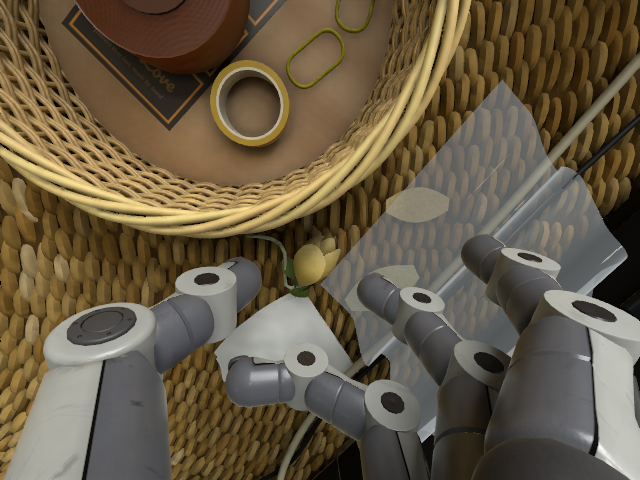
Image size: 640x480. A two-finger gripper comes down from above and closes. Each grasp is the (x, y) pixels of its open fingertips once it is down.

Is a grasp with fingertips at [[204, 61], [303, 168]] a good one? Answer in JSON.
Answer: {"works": false, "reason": "blocked"}

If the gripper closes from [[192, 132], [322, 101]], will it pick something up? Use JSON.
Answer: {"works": true}

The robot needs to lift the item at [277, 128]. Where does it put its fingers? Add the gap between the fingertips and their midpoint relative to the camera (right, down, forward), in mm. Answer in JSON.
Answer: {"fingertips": [[222, 153], [286, 57]], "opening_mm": 65, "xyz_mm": [-39, -77, 161]}

